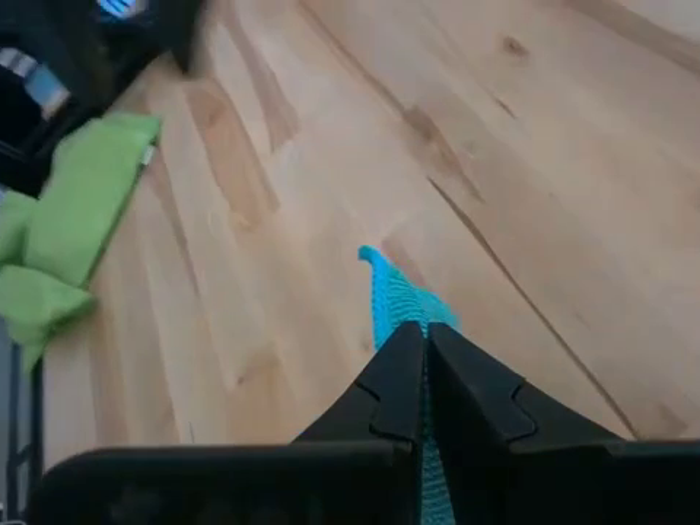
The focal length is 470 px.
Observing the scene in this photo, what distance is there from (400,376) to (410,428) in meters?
0.015

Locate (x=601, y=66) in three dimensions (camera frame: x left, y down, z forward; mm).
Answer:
(-126, -98, 226)

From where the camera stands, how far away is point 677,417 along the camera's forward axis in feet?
0.527

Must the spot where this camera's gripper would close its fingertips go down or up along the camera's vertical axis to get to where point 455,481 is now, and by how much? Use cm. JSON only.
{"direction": "down", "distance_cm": 2.1}

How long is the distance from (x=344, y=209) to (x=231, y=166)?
135mm

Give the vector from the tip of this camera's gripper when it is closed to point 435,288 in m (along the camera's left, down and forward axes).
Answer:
(-0.024, -0.005, 0.130)

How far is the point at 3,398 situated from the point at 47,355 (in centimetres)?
230.0

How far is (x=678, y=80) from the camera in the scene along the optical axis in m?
0.201

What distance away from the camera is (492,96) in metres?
0.258

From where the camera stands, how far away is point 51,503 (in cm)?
3.7

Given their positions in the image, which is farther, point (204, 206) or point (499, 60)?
point (204, 206)

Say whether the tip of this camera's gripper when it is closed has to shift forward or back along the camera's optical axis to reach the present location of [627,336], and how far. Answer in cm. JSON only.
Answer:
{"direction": "forward", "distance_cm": 7.1}

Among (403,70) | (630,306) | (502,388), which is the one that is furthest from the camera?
(403,70)

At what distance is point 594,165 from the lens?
211 millimetres

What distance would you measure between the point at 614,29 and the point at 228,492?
0.905 feet

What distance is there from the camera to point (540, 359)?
0.642 ft

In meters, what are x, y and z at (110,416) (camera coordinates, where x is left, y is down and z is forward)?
(0.174, 0.112, 0.359)

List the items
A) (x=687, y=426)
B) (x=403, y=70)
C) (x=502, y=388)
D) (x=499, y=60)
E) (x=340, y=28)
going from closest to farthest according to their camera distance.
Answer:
(x=502, y=388) < (x=687, y=426) < (x=499, y=60) < (x=403, y=70) < (x=340, y=28)

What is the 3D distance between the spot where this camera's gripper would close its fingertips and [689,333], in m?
0.123

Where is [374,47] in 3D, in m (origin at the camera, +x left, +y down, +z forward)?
(-0.018, -0.153, 0.334)

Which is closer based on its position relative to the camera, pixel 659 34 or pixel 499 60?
pixel 659 34

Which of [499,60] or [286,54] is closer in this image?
[499,60]

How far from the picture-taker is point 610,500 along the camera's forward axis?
0.037 meters

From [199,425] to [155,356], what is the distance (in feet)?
0.251

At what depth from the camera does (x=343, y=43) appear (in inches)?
14.06

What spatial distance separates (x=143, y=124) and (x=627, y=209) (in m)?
0.448

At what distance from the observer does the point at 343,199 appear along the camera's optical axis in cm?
29.8
